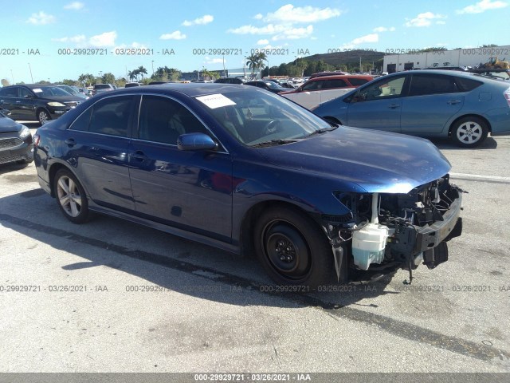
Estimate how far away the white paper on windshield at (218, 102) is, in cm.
378.5
